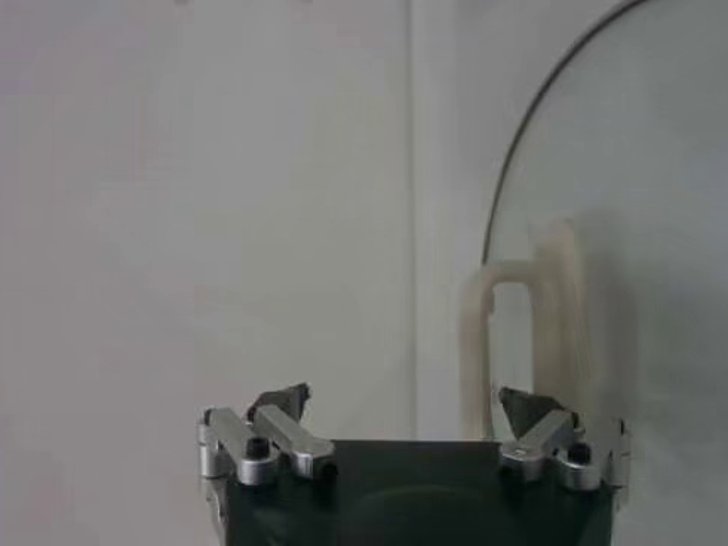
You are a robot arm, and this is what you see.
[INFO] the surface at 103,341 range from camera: 51cm
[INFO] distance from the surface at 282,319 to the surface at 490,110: 31cm
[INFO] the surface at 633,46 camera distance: 19cm
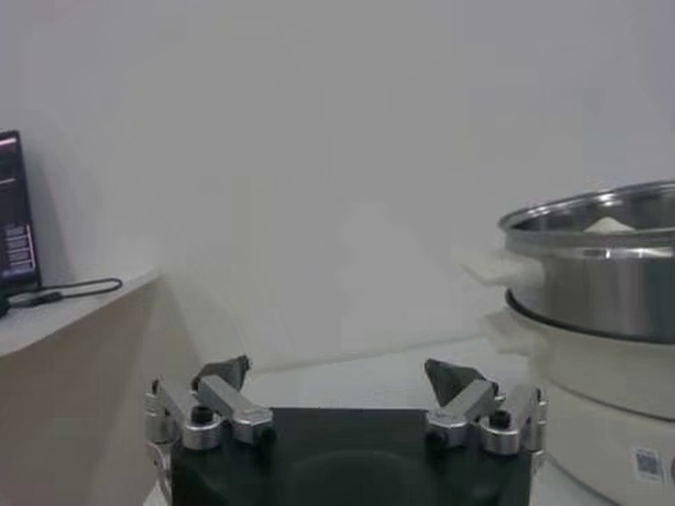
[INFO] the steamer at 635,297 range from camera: 30cm
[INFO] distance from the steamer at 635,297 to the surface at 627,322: 2cm
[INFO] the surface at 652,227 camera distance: 49cm
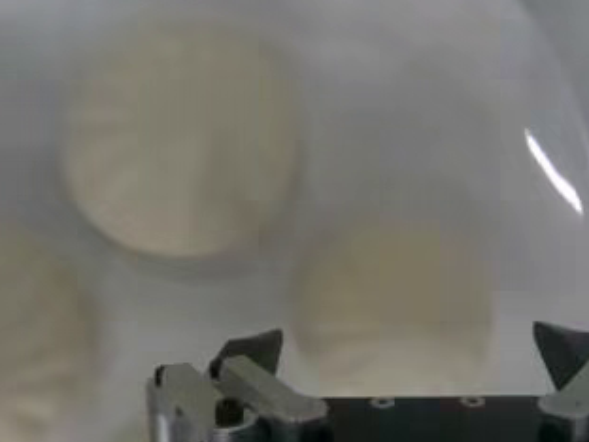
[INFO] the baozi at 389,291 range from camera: 25cm
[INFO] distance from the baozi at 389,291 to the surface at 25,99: 15cm
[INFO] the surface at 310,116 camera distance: 24cm
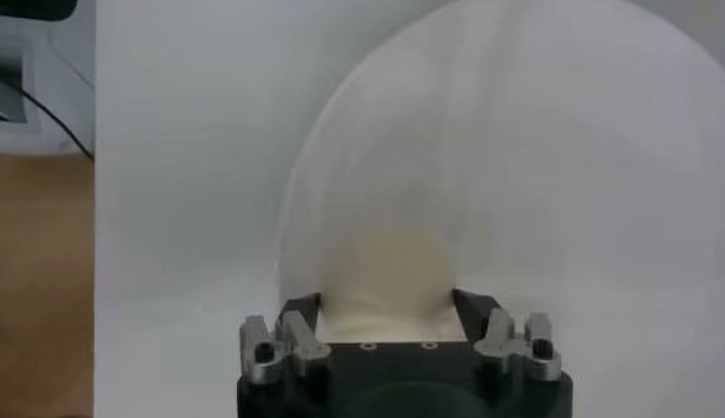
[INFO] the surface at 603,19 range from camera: 23cm
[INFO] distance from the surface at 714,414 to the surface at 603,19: 26cm
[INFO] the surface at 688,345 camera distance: 26cm
